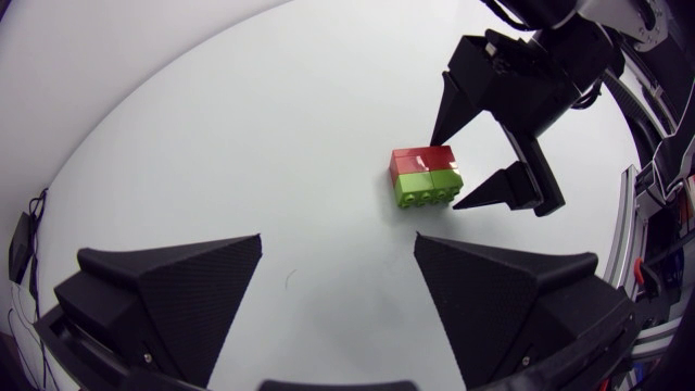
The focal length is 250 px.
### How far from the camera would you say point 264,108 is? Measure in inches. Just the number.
12.7

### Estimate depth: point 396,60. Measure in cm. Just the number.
35.8

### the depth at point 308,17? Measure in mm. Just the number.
459

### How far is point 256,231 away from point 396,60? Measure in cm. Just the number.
32.5

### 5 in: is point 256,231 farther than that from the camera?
Yes

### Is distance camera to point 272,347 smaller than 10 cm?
No

